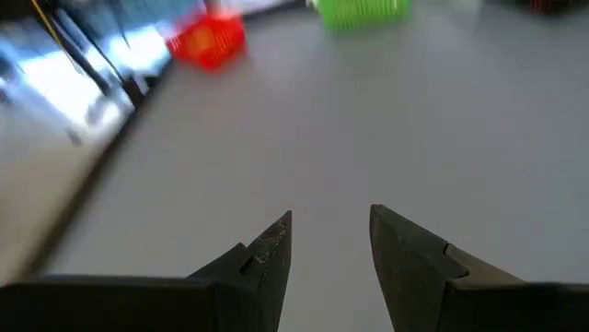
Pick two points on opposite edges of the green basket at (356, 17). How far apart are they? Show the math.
Real span ≈ 13.2 cm
Edge pixels: (321, 14), (405, 14)
Span in the image = 405 − 321 = 84 px
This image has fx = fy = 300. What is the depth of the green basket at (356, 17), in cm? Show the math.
Distance = focal length × real span / span in the image = 300 × 13.2 / 84 = 47.1 cm
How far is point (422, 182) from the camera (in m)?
0.276
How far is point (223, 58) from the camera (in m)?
0.532
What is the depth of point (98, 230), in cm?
35.7
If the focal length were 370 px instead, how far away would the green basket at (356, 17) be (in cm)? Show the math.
Distance = focal length × real span / span in the image = 370 × 13.2 / 84 = 58.1 cm
